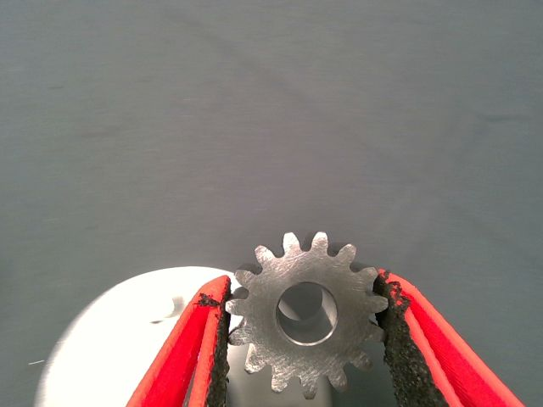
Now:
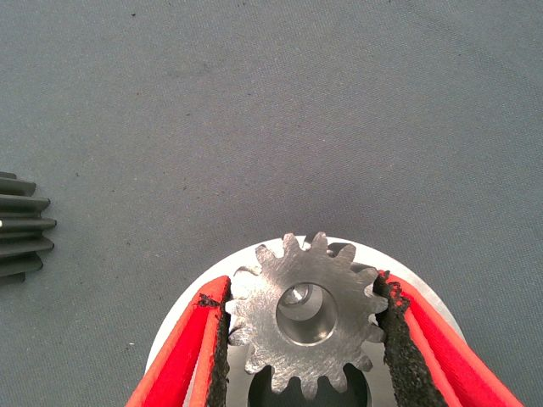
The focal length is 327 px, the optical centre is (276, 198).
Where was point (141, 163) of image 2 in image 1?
[54, 207]
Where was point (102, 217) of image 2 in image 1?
[17, 252]
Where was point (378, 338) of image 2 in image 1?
on the gripper
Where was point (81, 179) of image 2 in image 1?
[1, 220]
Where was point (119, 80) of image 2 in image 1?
[40, 139]
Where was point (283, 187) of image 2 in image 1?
[172, 227]
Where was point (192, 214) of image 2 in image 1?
[95, 249]
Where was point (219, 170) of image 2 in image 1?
[120, 213]
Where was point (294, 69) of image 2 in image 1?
[185, 132]
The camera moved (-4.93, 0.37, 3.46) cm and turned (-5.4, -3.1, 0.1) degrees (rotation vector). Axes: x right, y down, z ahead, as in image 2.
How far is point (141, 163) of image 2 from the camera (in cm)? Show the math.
Match in image 1: (54, 207)
Lens distortion: small
Without the rotation = (54, 207) rotated by (5.4, 3.1, -0.1) degrees = (79, 177)
Shift in x = 79 − 141 = -62 px
Pixels from centre = 79 − 276 = -197 px
Depth = (focal length × move right − pixels from centre × move ahead) ÷ shift = (327 × (-4.93) − (-197) × 3.46) ÷ (-62) = (-1612.11 − (-681.62)) ÷ (-62) = -930.49 ÷ (-62) = 15.0 cm
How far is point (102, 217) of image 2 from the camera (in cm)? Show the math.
Match in image 1: (17, 252)
Lens distortion: small
Without the rotation = (17, 252) rotated by (5.4, 3.1, -0.1) degrees = (47, 220)
Shift in x = 47 − 102 = -55 px
Pixels from centre = 47 − 276 = -229 px
Depth = (focal length × move right − pixels from centre × move ahead) ÷ shift = (327 × (-4.93) − (-229) × 3.46) ÷ (-55) = (-1612.11 − (-792.34)) ÷ (-55) = -819.77 ÷ (-55) = 14.9 cm
